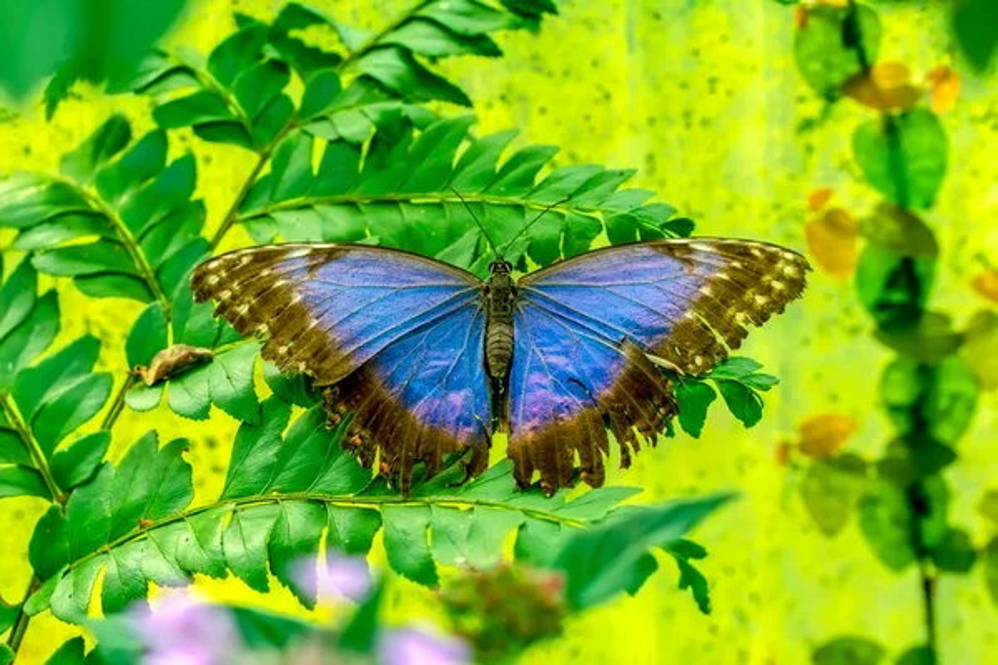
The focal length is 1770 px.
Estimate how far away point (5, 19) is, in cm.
15.4
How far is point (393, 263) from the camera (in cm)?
34.5
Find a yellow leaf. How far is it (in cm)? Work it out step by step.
Location: (884, 87)
Endpoints: (842, 85), (920, 90)
Apparent span = √((920 - 842)² + (90 - 85)²) = 78 px
Physical span ≈ 2.4 cm
Depth = focal length · physical span / apparent span = 1770 · 2.4 / 78 = 54.5 cm
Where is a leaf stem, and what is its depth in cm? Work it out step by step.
Location: (330, 502)
Endpoints: (70, 567), (584, 522)
Apparent span = √((584 - 70)² + (567 - 522)²) = 516 px
Physical span ≈ 9.4 cm
Depth = focal length · physical span / apparent span = 1770 · 9.4 / 516 = 32.2 cm
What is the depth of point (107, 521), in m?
0.338
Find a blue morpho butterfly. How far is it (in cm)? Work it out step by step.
Location: (501, 341)
Endpoints: (197, 296), (800, 291)
Apparent span = √((800 - 197)² + (296 - 291)²) = 603 px
Physical span ≈ 11.6 cm
Depth = focal length · physical span / apparent span = 1770 · 11.6 / 603 = 34.0 cm
